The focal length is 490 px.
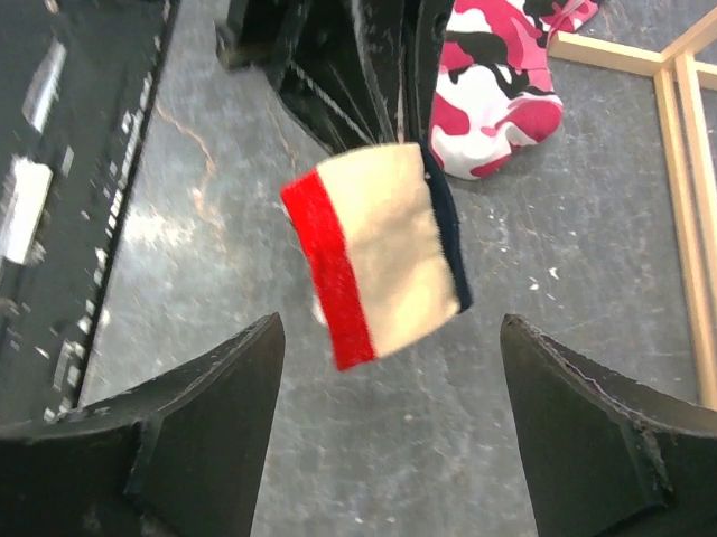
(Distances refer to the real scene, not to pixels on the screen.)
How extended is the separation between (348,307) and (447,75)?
0.306 metres

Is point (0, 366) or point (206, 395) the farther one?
point (0, 366)

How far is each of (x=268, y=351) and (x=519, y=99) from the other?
14.43 inches

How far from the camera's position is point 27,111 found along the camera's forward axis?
0.364m

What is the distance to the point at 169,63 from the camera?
15.63 inches

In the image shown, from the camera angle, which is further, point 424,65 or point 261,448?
point 424,65

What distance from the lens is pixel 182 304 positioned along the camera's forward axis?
0.356 meters

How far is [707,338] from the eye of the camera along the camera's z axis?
41.9 centimetres

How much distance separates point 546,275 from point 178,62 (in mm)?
356

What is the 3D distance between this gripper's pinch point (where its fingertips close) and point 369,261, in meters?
0.032

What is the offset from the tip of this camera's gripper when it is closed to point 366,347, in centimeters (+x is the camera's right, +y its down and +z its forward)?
(-0.7, 1.2, 2.9)

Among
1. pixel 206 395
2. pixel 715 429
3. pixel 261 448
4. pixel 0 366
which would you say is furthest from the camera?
pixel 0 366

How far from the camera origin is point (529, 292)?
41.3cm

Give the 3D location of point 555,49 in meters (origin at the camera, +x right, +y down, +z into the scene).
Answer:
(0.197, -0.220, 0.470)

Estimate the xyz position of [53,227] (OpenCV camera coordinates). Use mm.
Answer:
(-210, -28, 351)

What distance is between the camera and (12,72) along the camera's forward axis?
1.207 ft

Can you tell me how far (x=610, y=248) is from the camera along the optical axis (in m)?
0.441

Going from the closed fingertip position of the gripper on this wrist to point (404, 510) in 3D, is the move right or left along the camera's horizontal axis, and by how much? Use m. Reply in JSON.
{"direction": "right", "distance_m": 0.024}

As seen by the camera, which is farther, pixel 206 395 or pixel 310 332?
pixel 310 332

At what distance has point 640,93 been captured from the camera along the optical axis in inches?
19.45

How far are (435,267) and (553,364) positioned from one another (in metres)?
0.094

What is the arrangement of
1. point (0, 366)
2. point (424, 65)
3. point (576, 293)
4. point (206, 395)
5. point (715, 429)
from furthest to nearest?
1. point (576, 293)
2. point (0, 366)
3. point (424, 65)
4. point (206, 395)
5. point (715, 429)

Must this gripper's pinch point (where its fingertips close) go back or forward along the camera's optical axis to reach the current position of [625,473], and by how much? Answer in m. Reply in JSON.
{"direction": "back", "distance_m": 0.082}

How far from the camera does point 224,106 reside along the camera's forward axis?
1.303ft

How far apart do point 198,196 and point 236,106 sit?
82 mm

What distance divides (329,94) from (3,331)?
0.919 feet

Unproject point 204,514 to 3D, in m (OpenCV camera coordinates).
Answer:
(-0.028, 0.045, 0.090)
